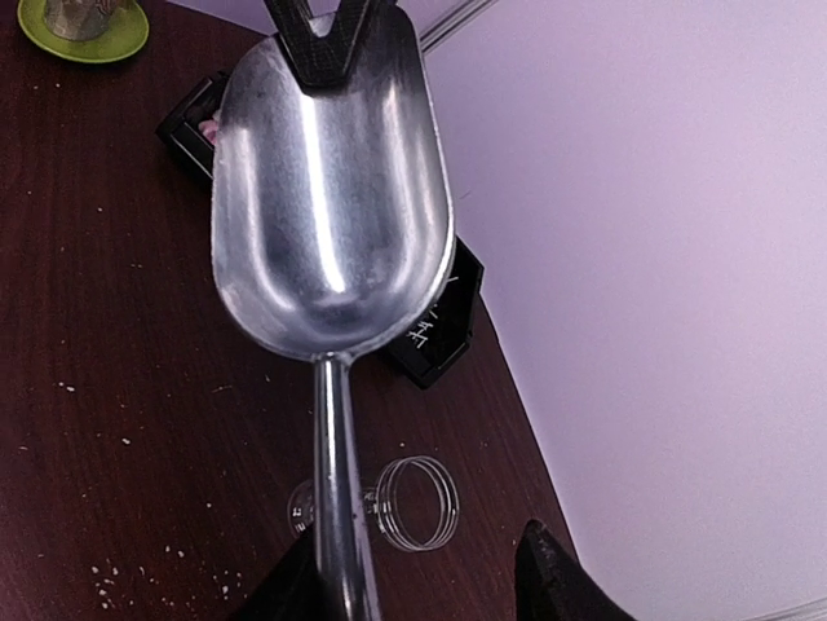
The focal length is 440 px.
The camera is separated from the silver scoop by 11.5 cm.
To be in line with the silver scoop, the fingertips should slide 2.5 cm to the left.
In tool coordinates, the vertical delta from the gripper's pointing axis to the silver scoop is 6.4 cm up.
